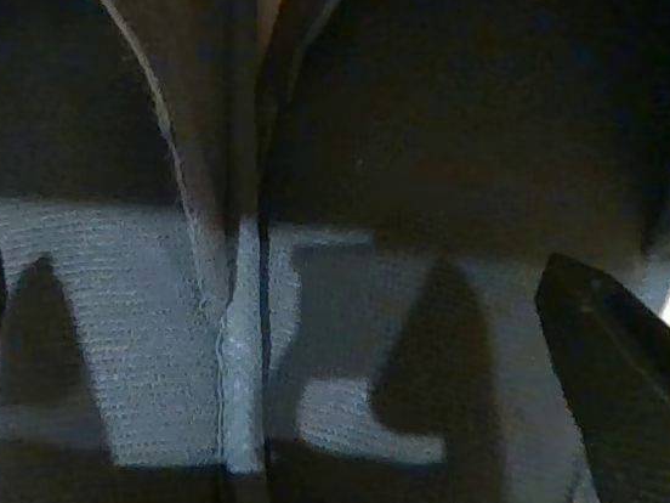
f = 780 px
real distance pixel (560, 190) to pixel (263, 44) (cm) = 7
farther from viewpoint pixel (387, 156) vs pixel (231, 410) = pixel (387, 156)
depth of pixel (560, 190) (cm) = 17
